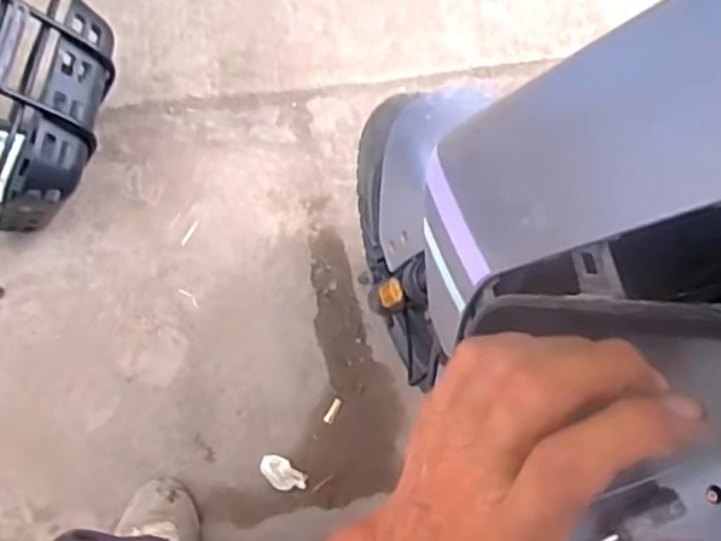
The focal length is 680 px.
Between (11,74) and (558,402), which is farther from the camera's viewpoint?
(11,74)

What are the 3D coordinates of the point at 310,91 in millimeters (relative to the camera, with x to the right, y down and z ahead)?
(-83, -280, 1105)

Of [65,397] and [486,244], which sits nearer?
[486,244]

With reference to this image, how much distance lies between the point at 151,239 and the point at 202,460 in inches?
13.50

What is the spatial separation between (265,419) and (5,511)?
35.3cm

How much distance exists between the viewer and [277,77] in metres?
1.118

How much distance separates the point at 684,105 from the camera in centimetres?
22.8

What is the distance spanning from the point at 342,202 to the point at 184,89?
12.46 inches

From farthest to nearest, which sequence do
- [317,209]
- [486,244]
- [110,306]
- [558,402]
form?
[317,209], [110,306], [486,244], [558,402]

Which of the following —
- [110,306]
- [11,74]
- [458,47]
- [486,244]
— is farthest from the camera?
[458,47]

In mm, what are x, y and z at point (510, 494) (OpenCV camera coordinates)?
(48, 73, 220)

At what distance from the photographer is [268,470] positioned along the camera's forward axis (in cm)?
86.9

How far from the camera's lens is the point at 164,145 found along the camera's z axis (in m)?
1.068

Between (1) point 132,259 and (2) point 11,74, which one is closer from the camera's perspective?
(2) point 11,74

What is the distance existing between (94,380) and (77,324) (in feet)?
0.290

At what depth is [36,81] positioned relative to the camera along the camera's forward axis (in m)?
0.855

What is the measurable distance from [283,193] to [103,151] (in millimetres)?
288

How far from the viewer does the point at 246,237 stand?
1015 mm

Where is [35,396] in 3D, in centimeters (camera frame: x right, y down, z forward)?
(-43.7, 17.0, 88.0)

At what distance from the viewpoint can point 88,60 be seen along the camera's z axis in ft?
2.973

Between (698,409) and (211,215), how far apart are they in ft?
2.934

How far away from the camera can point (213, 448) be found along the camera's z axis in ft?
2.902

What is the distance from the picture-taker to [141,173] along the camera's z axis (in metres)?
1.050
